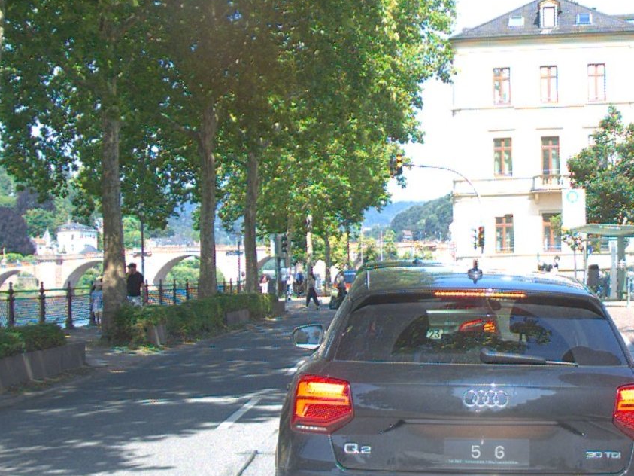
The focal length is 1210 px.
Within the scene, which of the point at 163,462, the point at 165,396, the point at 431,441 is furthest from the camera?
the point at 165,396

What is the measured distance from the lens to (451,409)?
185 inches

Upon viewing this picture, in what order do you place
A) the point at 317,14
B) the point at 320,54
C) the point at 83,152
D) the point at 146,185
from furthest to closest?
the point at 146,185 > the point at 83,152 > the point at 320,54 > the point at 317,14

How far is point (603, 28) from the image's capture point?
6750cm

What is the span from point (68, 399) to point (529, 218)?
5382 centimetres

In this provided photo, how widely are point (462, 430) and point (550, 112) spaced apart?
6468 centimetres

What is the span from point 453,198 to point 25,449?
59.0 meters

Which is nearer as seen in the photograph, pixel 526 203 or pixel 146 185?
pixel 146 185

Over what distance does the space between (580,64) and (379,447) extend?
65.3 meters

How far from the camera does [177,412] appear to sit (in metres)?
13.6

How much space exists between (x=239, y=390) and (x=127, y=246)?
1295 cm

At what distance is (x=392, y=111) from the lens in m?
43.4

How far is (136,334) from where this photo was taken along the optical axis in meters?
27.1

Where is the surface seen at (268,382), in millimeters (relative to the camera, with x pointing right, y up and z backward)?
(-649, -1860, -16531)

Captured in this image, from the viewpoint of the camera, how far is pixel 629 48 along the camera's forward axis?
67.2 m

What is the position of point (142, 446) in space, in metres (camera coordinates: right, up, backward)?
(-1.53, -1.75, -10.90)

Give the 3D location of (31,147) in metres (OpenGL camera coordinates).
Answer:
(-8.68, 2.62, -38.34)

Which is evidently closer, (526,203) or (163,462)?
(163,462)

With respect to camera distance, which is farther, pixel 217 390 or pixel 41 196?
pixel 41 196

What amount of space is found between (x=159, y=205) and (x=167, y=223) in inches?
29.8

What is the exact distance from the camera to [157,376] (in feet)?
64.6

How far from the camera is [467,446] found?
4.89 metres

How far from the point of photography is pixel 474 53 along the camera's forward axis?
68.9m
